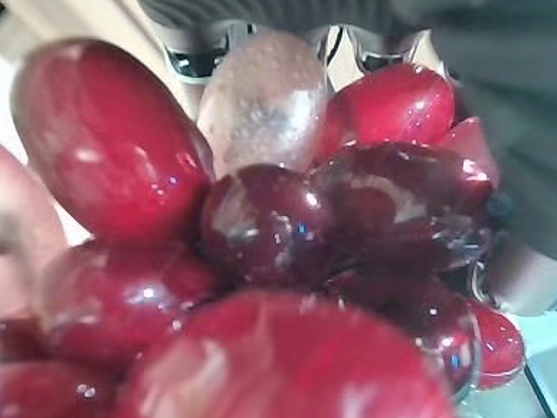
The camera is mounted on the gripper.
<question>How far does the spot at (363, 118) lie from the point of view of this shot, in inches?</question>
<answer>5.0</answer>
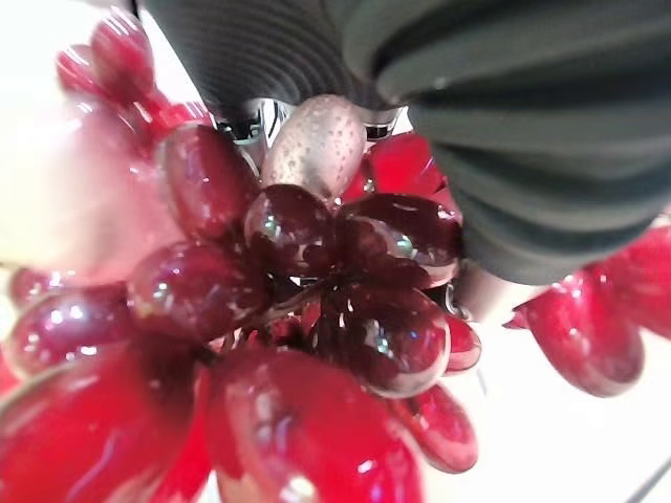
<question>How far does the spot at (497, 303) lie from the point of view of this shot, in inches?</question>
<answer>3.6</answer>
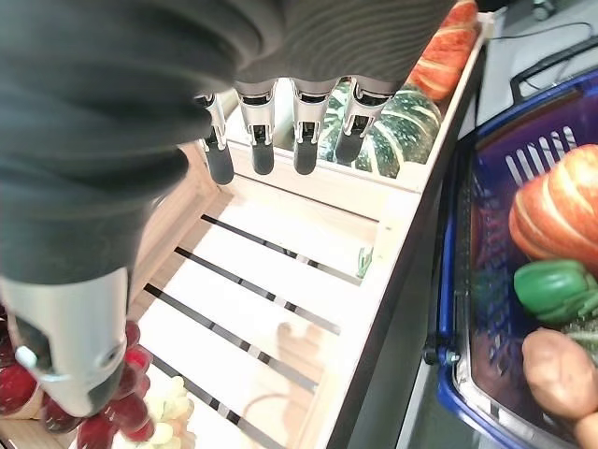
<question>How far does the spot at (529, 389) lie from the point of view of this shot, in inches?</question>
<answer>13.8</answer>
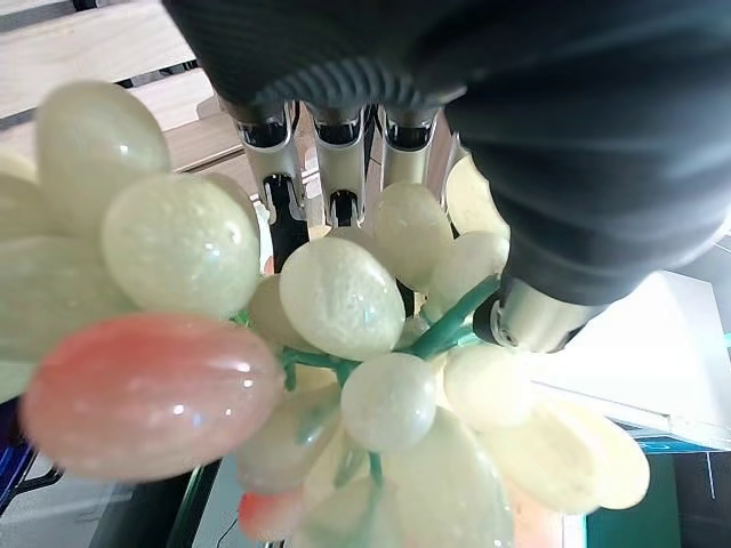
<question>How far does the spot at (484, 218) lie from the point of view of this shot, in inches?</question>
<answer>4.5</answer>
